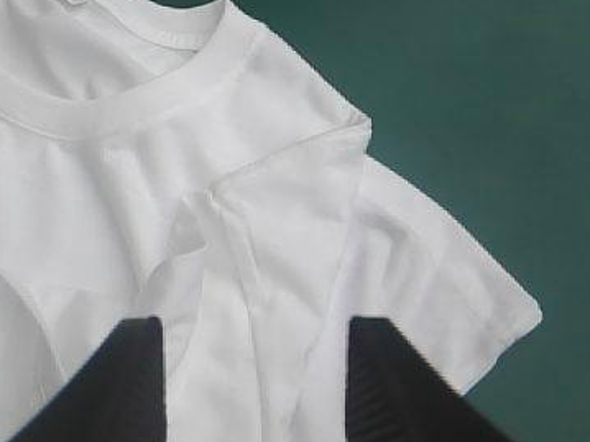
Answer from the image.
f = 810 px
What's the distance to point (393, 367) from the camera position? about 4.0 inches
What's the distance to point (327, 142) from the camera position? about 15.7 inches
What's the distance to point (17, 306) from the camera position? about 14.2 inches
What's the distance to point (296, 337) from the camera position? about 14.2 inches
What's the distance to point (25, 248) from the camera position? about 14.6 inches
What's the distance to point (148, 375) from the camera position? about 4.1 inches
